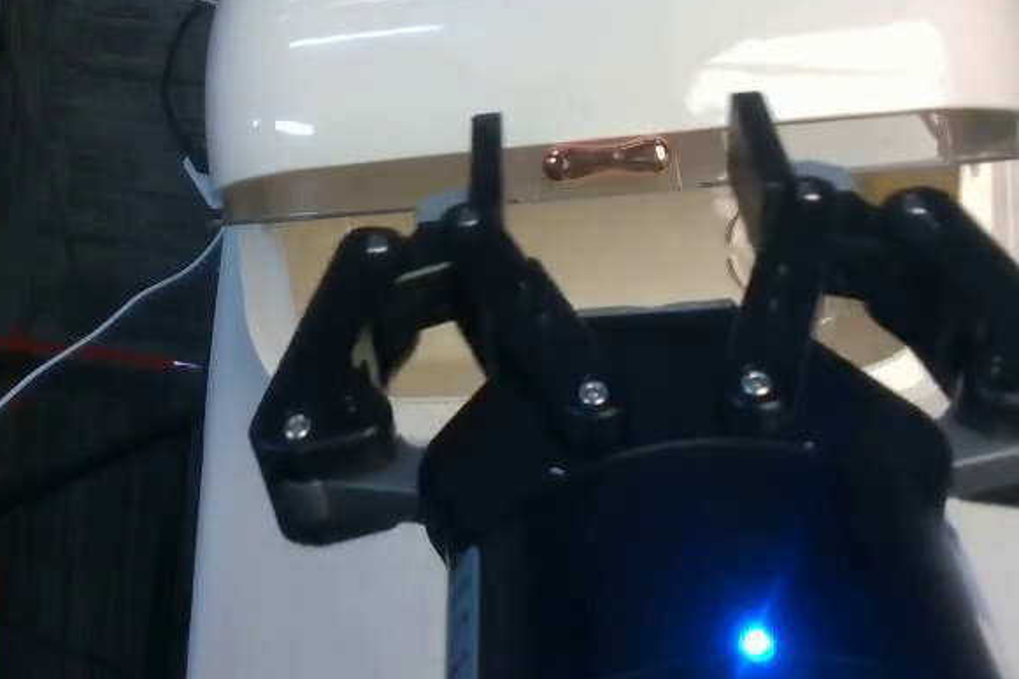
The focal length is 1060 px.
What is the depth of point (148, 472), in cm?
152.6
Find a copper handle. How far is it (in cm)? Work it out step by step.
Pixel: (607, 158)
Opposite edges: (542, 164), (671, 152)
Size in the image = sqrt((671 - 542)**2 + (164 - 152)**2) = 130 px
Actual size ~ 4.5 cm
Distance = focal length * actual size / size in the image = 1060 * 4.5 / 130 = 36.7 cm
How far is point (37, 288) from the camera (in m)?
1.54
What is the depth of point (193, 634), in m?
0.68
